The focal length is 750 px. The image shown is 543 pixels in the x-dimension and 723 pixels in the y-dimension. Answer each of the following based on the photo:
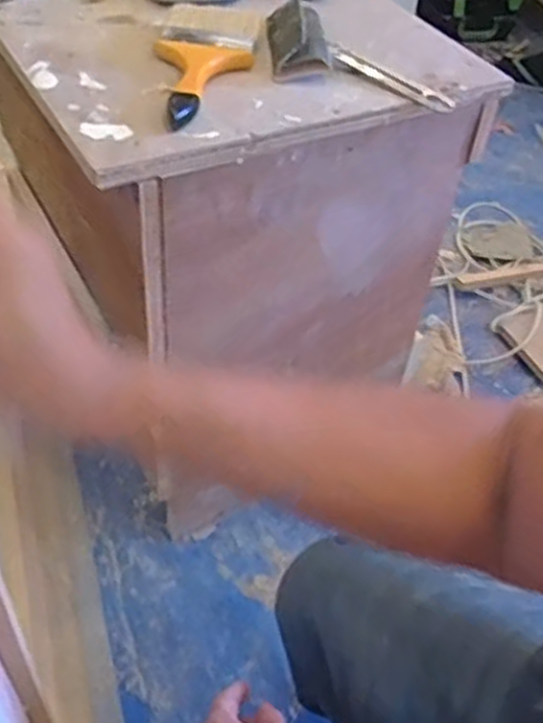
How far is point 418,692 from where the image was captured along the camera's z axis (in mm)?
584

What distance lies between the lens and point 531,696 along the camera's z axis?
562mm

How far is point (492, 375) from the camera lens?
1279 mm

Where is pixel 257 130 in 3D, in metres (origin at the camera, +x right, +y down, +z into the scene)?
(-0.012, -0.196, 0.633)

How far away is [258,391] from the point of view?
0.384 meters

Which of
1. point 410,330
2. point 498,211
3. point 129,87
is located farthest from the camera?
point 498,211

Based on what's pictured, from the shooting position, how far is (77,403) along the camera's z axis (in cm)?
36.4

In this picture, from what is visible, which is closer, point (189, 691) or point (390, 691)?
point (390, 691)

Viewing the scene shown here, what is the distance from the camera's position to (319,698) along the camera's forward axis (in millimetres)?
673

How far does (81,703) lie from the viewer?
2.837ft

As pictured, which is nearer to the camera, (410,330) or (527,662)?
(527,662)

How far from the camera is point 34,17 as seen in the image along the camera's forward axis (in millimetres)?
760

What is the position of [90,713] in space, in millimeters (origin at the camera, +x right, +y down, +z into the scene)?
(-197, 386, 860)

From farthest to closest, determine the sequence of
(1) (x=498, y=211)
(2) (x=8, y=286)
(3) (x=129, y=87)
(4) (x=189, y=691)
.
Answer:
(1) (x=498, y=211) → (4) (x=189, y=691) → (3) (x=129, y=87) → (2) (x=8, y=286)

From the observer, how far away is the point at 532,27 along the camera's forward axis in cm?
248.4

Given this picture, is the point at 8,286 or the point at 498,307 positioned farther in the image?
the point at 498,307

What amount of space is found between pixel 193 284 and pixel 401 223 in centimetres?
24.5

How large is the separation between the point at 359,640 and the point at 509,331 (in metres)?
0.836

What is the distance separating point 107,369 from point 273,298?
418 millimetres

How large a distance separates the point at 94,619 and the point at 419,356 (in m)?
0.642

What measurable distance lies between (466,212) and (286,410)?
1.379 meters

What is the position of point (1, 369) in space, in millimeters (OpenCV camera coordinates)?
(-122, 3, 350)

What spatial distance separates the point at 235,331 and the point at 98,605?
0.420 meters
